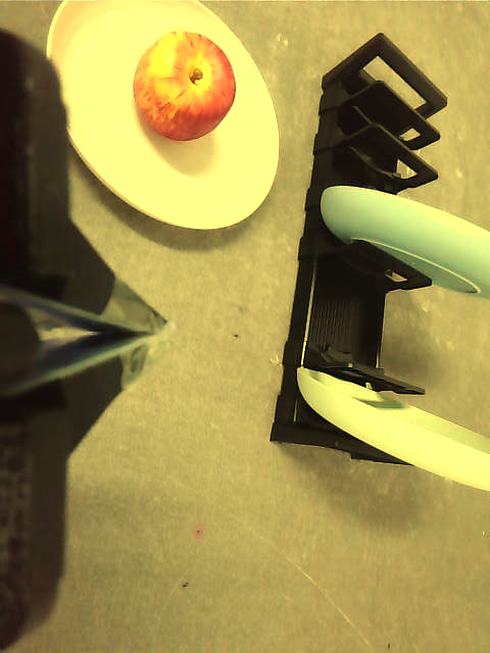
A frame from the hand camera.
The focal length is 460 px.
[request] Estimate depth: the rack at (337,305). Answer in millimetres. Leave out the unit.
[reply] 476
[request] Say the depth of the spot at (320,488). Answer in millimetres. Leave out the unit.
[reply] 437
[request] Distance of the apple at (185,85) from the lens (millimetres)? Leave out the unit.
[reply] 321
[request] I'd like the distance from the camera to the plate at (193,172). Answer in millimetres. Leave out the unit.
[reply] 392
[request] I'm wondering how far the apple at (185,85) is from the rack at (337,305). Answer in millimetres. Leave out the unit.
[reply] 251
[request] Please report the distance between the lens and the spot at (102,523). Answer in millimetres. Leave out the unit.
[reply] 317
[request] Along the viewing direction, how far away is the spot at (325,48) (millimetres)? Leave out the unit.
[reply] 526
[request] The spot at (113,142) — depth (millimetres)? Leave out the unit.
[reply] 349
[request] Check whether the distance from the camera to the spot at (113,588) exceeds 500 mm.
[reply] No.
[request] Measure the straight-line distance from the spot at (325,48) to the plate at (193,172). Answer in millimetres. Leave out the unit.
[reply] 268
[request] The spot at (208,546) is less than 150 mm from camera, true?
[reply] No.
